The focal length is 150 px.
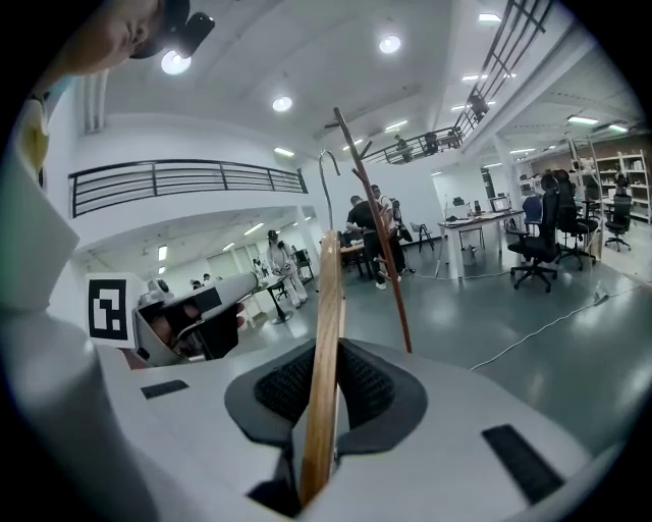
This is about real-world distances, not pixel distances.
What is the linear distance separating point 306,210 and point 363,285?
12.908ft

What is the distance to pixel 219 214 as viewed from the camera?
10.322 ft

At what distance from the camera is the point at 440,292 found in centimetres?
197.6

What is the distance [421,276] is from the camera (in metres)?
2.68

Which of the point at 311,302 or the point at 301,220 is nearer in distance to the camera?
the point at 311,302

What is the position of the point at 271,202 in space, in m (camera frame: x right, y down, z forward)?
(-1.722, -1.774, 4.297)

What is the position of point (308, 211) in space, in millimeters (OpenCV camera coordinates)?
(-822, -1987, 5930)

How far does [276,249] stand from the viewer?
3127 millimetres

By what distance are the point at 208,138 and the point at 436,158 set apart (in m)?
6.95

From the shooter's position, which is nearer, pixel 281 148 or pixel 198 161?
pixel 198 161

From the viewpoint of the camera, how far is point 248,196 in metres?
3.66

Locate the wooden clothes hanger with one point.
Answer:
(329, 327)

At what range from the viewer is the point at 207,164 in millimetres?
2847

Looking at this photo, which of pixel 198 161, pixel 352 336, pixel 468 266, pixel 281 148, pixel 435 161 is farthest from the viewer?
pixel 281 148

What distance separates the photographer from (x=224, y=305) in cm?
14.2

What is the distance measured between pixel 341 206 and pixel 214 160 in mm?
4137

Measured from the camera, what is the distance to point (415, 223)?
445.3 cm

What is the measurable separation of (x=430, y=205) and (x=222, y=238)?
7.11 metres
